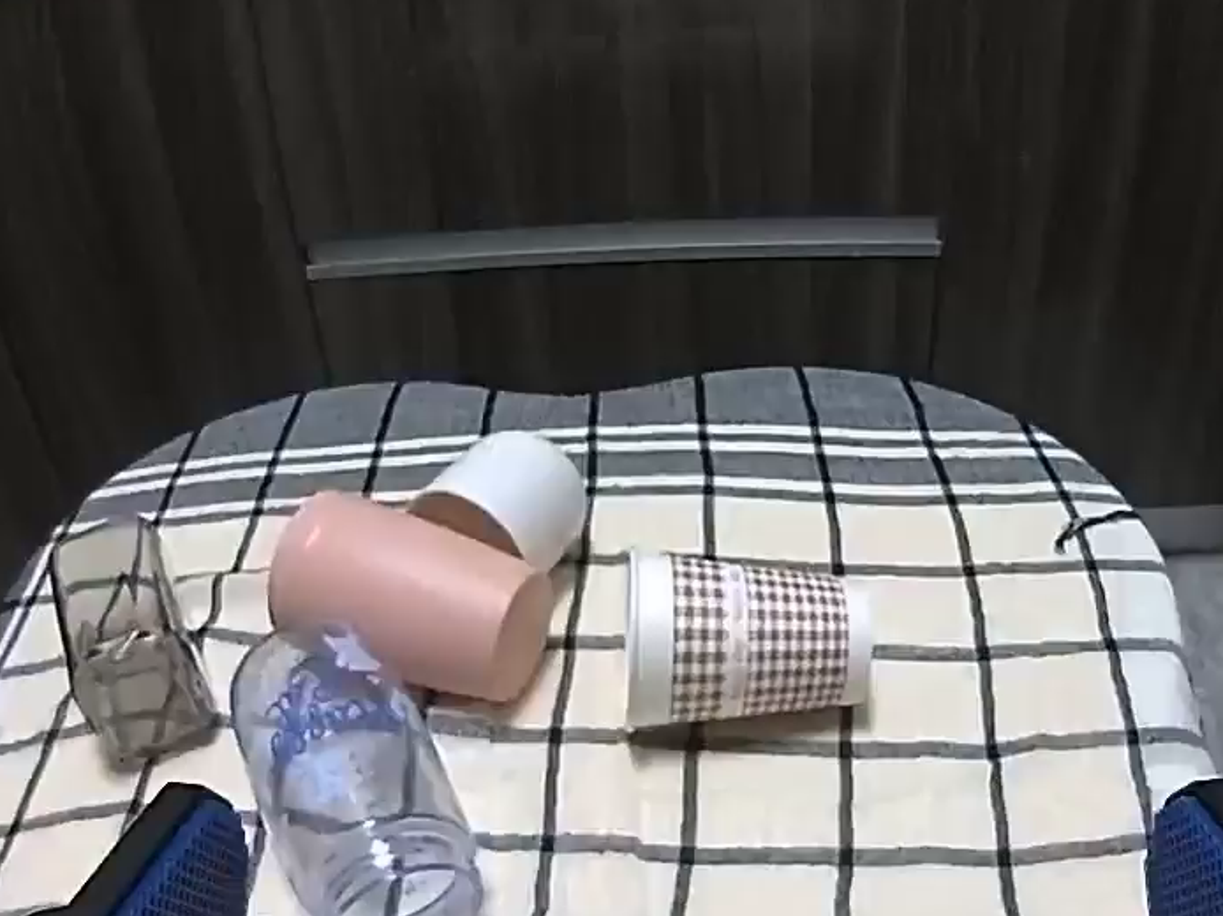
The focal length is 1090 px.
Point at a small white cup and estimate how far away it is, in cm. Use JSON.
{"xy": [518, 499], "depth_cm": 47.0}
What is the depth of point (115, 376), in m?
1.045
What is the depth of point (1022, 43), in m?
0.845
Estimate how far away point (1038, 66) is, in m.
0.857
